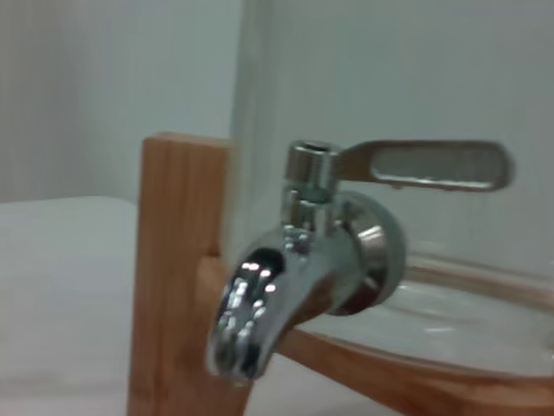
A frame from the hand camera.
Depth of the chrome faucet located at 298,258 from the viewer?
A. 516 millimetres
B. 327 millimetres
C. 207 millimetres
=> C
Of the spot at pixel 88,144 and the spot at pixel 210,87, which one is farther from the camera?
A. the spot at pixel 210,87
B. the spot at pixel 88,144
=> B
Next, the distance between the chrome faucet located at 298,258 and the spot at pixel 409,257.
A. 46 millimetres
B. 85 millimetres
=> A
